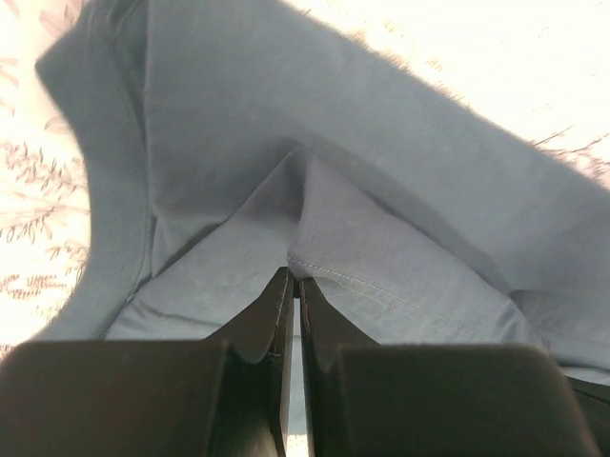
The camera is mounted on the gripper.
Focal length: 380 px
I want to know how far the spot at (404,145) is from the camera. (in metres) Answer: 0.177 metres or so.
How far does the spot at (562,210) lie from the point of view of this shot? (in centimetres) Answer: I'd estimate 22.1 centimetres.
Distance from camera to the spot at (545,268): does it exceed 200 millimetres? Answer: Yep.
